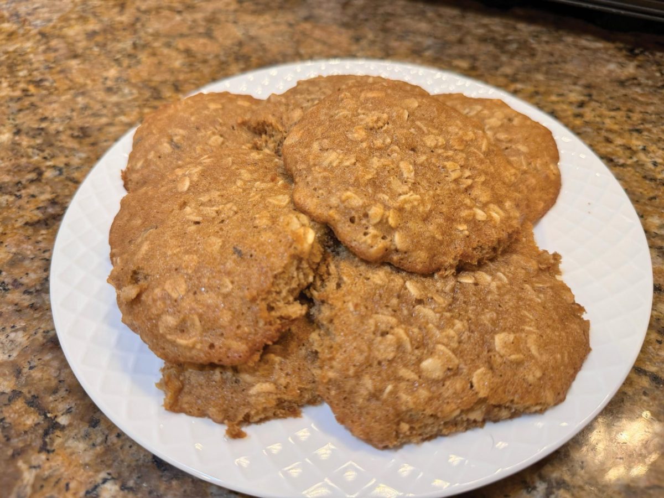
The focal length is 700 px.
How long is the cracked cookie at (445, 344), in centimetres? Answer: around 8.8 centimetres
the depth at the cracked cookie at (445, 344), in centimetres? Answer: That's 22.6 centimetres.
